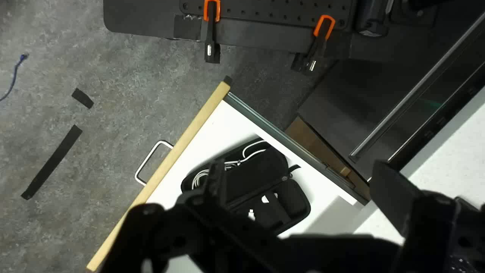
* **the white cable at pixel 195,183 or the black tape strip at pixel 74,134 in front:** the white cable
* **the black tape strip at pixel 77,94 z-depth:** 131.1 centimeters
